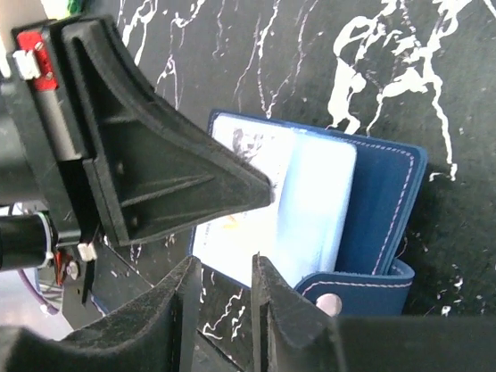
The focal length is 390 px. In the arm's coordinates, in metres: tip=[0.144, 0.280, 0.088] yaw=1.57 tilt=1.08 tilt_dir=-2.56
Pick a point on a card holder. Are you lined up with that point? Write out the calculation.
Card holder: pixel (370, 278)
Where the gripper would land if lowered vertically: (309, 250)
Gap right in the picture ≈ 0.041 m
Gap up in the picture ≈ -0.006 m
Picture right, in the arm's axes = (cos(yaw), sin(yaw)) = (cos(1.57), sin(1.57)) = (0.001, 1.000)
Picture up, in the arm's axes = (-sin(yaw), cos(yaw)) = (-1.000, 0.001)
Move = gap right × picture right + gap up × picture up = 0.041 × (0.001, 1.000) + (-0.006) × (-1.000, 0.001) = (0.006, 0.041) m
Goal = tip + move = (0.144, 0.280) + (0.006, 0.041) = (0.150, 0.321) m
Length of the move = √(0.006² + 0.041²) = 0.041 m
Lined up (within 0.02 m)? 0.041 ≥ 0.02, so no
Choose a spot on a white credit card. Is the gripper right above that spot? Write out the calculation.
White credit card: pixel (236, 236)
Where the gripper would land if lowered vertically: (309, 250)
Gap right in the picture ≈ -0.056 m
Gap up in the picture ≈ 0.003 m
Picture right, in the arm's axes = (cos(yaw), sin(yaw)) = (cos(1.57), sin(1.57)) = (0.001, 1.000)
Picture up, in the arm's axes = (-sin(yaw), cos(yaw)) = (-1.000, 0.001)
Move = gap right × picture right + gap up × picture up = -0.056 × (0.001, 1.000) + 0.003 × (-1.000, 0.001) = (-0.003, -0.056) m
Goal = tip + move = (0.144, 0.280) + (-0.003, -0.056) = (0.141, 0.224) m
Length of the move = √((-0.003)² + (-0.056)²) = 0.056 m
Lined up (within 0.02 m)? 0.056 ≥ 0.02, so no
